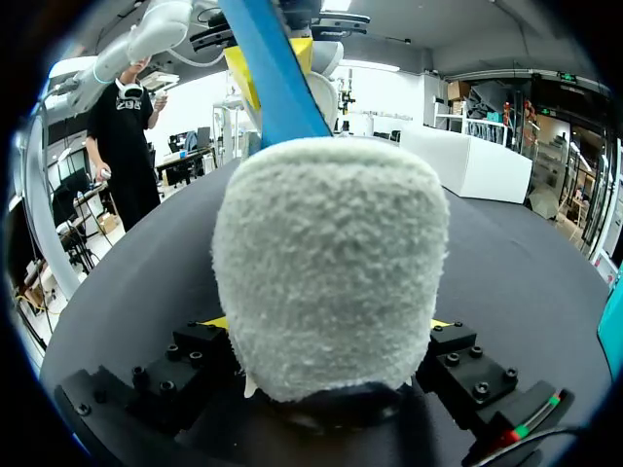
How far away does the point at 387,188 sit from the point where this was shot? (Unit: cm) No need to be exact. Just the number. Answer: 4
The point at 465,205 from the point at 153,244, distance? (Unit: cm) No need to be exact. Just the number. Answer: 55
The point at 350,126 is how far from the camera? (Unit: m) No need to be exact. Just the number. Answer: 3.43
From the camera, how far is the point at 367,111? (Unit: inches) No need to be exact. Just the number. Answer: 128
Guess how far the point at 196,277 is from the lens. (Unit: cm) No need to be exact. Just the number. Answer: 17
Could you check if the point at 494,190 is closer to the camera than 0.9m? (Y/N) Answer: Y
